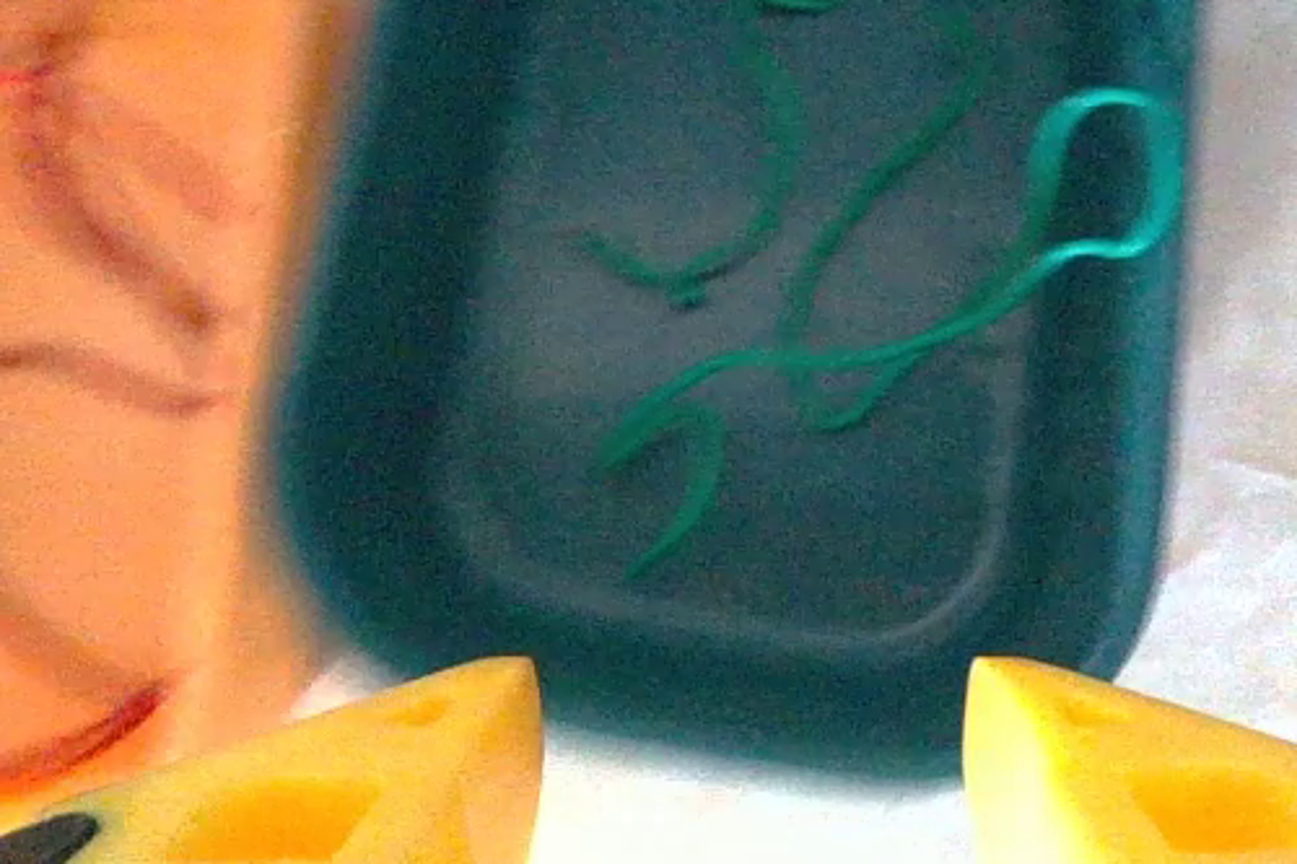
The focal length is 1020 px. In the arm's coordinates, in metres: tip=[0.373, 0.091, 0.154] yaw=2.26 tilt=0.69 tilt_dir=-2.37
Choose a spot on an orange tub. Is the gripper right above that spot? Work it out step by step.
Orange tub: pixel (73, 444)
Spot straight below the gripper: (792, 628)
Offset right in the image ≈ -0.178 m
Offset up in the image ≈ 0.044 m
Image right, in the arm's axes = (cos(yaw), sin(yaw)) = (cos(2.26), sin(2.26)) = (-0.636, 0.772)
Image up, in the arm's axes = (-sin(yaw), cos(yaw)) = (-0.772, -0.636)
Move = offset right × image right + offset up × image up = -0.178 × (-0.636, 0.772) + 0.044 × (-0.772, -0.636) = (0.079, -0.165) m
Goal = tip + move = (0.373, 0.091) + (0.079, -0.165) = (0.452, -0.074) m
Distance to move = √(0.079² + (-0.165)²) = 0.183 m
Lined up (within 0.02 m)? 0.183 ≥ 0.02, so no
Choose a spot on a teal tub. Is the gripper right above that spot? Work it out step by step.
Teal tub: pixel (382, 367)
Spot straight below the gripper: (792, 628)
Offset right in the image ≈ -0.080 m
Offset up in the image ≈ 0.053 m
Image right, in the arm's axes = (cos(yaw), sin(yaw)) = (cos(2.26), sin(2.26)) = (-0.636, 0.772)
Image up, in the arm's axes = (-sin(yaw), cos(yaw)) = (-0.772, -0.636)
Move = offset right × image right + offset up × image up = -0.080 × (-0.636, 0.772) + 0.053 × (-0.772, -0.636) = (0.010, -0.095) m
Goal = tip + move = (0.373, 0.091) + (0.010, -0.095) = (0.383, -0.004) m
Distance to move = √(0.010² + (-0.095)²) = 0.096 m
Lined up (within 0.02 m)? 0.096 ≥ 0.02, so no
